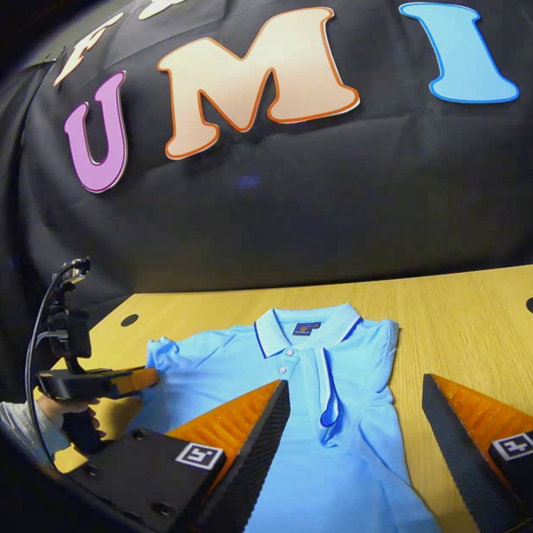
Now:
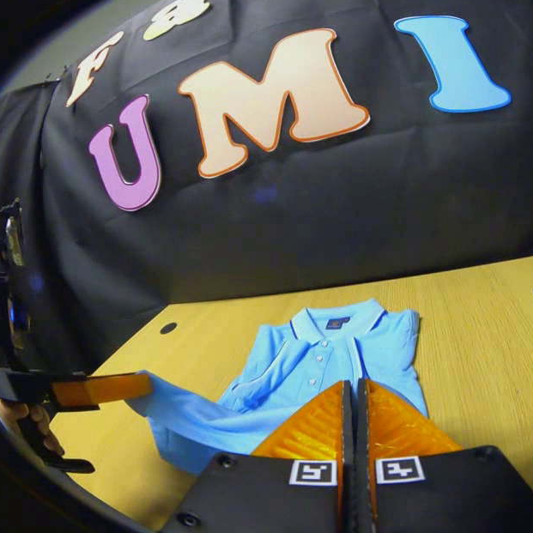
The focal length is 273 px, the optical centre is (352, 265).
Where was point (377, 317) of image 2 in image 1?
[351, 324]
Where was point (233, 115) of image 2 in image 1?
[209, 92]
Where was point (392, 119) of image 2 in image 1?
[385, 104]
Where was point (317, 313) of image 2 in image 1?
[284, 315]
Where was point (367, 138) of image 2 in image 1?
[355, 123]
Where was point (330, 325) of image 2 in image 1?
[297, 331]
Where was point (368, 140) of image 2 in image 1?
[356, 125]
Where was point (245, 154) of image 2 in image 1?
[217, 135]
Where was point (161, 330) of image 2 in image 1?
[123, 322]
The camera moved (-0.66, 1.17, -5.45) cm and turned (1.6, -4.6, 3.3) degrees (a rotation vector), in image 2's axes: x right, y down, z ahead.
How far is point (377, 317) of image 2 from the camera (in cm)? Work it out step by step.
In image 1: (351, 324)
Lens distortion: too large to triangulate
Estimated depth ≈ 43.2 cm
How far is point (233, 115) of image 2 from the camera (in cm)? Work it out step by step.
In image 1: (209, 92)
Lens distortion: too large to triangulate
Estimated depth ≈ 40.6 cm
